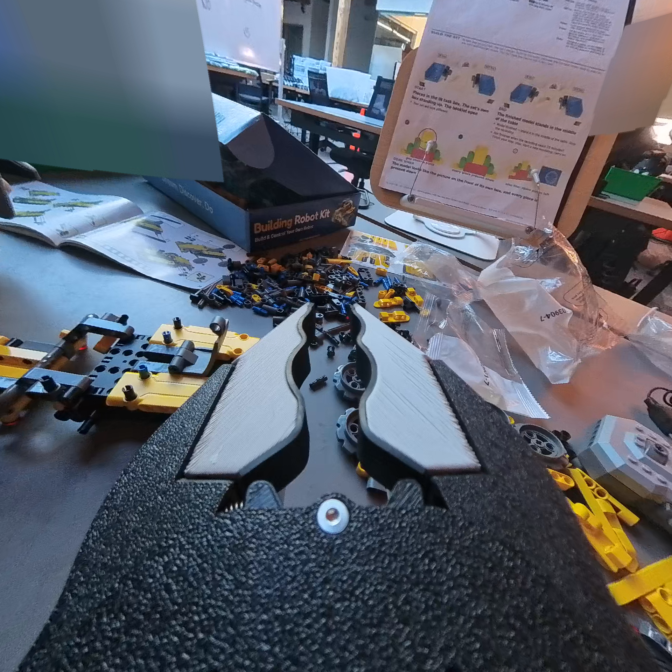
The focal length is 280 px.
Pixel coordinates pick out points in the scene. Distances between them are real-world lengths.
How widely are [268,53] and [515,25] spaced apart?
10.897ft

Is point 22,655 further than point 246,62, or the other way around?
point 246,62

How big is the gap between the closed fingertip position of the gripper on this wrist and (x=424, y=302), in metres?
0.24

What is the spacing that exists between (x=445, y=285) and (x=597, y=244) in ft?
5.65

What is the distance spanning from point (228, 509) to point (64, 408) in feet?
0.56

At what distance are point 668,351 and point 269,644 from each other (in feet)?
1.63

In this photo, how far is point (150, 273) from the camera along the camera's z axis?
30.4 cm

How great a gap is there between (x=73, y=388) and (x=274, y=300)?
17.7cm

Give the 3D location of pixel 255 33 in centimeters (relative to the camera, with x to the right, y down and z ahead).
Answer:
(-72.3, -271.0, 252.5)

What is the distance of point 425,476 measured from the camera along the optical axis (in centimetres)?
6.3

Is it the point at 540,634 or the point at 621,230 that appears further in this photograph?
the point at 621,230

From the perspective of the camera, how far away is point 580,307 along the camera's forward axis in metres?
0.28

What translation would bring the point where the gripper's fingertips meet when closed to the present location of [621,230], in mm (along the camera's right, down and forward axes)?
(1360, -491, 1192)

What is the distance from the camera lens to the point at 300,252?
1.308ft

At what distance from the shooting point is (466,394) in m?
0.08

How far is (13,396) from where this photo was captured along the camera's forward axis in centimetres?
15.6

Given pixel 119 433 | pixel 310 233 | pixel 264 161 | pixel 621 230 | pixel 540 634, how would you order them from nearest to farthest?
pixel 540 634 < pixel 119 433 < pixel 264 161 < pixel 310 233 < pixel 621 230

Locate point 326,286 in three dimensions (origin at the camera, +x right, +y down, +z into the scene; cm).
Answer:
(-1.2, -5.9, 33.7)

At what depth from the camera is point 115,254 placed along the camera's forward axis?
0.30 m

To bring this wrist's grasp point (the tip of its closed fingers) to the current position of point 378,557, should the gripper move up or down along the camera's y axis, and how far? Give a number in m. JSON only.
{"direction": "down", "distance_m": 0.050}

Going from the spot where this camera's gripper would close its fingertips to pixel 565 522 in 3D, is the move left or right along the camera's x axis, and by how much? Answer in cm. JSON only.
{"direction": "right", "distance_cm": 4.5}

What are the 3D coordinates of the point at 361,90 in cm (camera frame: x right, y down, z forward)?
(34.0, -328.4, 377.6)

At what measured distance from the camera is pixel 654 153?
4.517ft

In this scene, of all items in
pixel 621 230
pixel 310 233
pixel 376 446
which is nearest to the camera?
pixel 376 446

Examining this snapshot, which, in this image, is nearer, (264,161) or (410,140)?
(264,161)

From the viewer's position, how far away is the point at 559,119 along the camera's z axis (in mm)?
423

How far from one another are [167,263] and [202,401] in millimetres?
308
